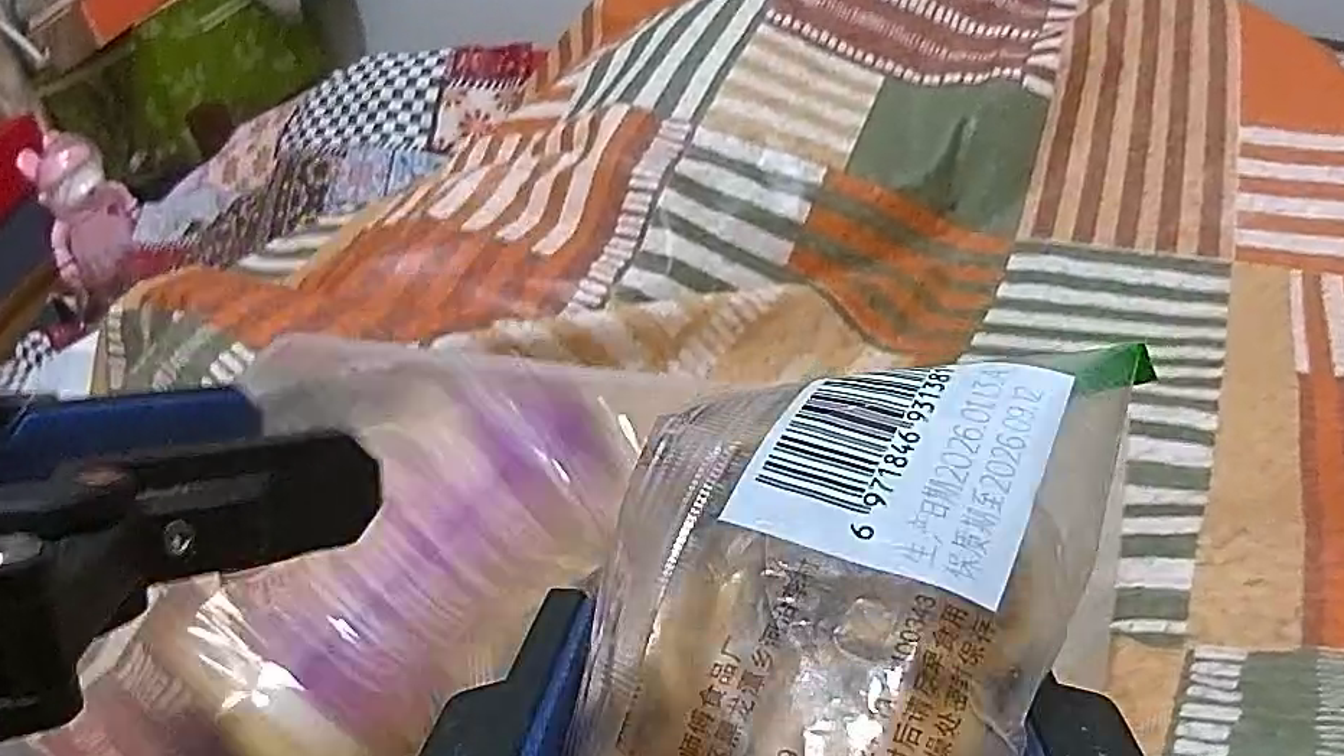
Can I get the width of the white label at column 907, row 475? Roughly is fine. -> Close to 3 centimeters.
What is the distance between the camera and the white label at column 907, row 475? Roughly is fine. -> 10 centimeters.
